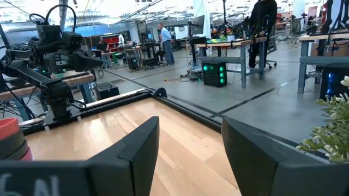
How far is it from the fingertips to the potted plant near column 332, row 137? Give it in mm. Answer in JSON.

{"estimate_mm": 153}

